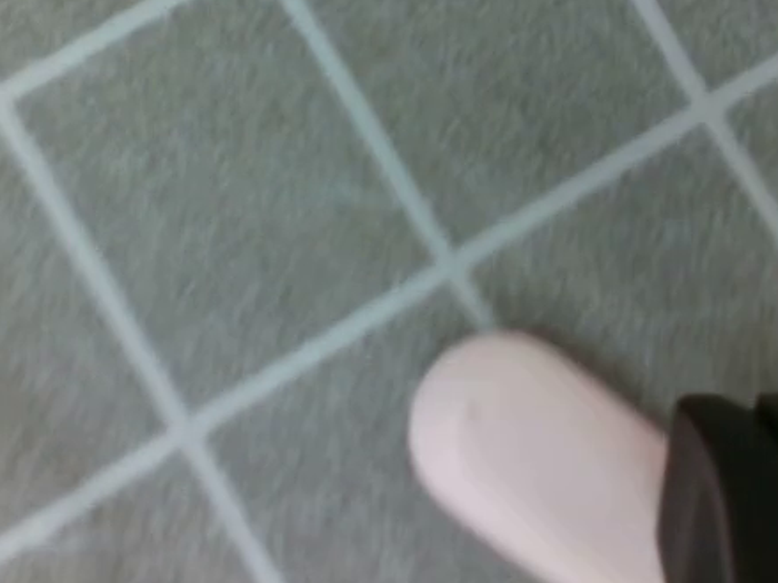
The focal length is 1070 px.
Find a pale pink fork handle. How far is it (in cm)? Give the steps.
Pixel: (525, 447)
Endpoints: (494, 546), (613, 393)
Span in the image = √((613 - 494)² + (546 - 393)²) = 194 px
True span ≈ 2.5 cm
Depth = focal length × true span / span in the image = 1070 × 2.5 / 194 = 13.8 cm
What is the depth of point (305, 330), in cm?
14.6
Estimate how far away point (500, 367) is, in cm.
14.1
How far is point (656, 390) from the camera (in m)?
0.15
